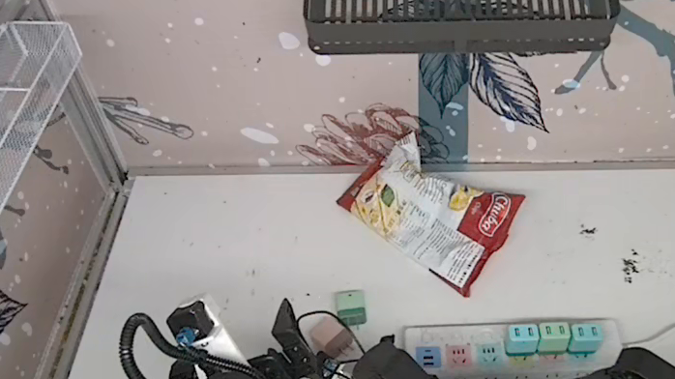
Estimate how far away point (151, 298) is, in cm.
107.7
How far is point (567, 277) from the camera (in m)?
1.081
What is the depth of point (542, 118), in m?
1.212
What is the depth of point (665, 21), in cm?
106.3
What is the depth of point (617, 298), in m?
1.067
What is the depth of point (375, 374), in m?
0.743
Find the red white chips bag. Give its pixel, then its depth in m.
(456, 231), 1.086 m
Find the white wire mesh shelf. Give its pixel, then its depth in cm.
(11, 75), 92.1 cm
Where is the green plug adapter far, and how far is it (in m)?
(351, 305), 1.037 m
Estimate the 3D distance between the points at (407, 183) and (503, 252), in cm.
18.5
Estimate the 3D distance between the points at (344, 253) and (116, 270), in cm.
36.3
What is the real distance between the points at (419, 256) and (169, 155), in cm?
50.6
